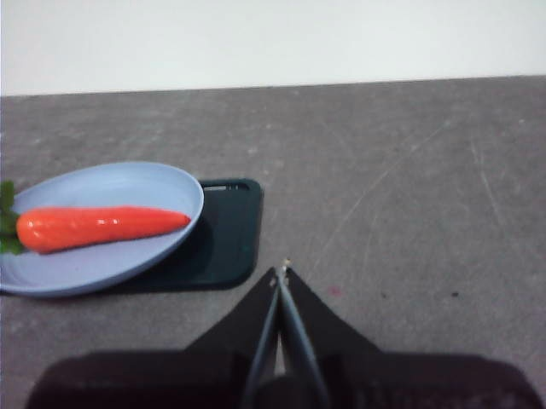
Question: How much distance separates the camera from the point at (x=151, y=137)?
(A) 0.977 m (B) 1.682 m (C) 0.567 m
Answer: (C)

Question: The point at (x=239, y=210): less than 0.21 m from camera?
(A) No (B) Yes
Answer: (A)

Question: How far from the camera would you say the point at (x=283, y=112) is?
(A) 0.198 m (B) 0.290 m (C) 0.426 m (D) 0.625 m
Answer: (D)

Question: how far the point at (x=26, y=192) from the point at (x=283, y=112)
(A) 0.789 m (B) 0.378 m
Answer: (B)

Question: Which is the more distant of the point at (x=312, y=133) and the point at (x=26, y=192)?
(A) the point at (x=26, y=192) (B) the point at (x=312, y=133)
Answer: (B)

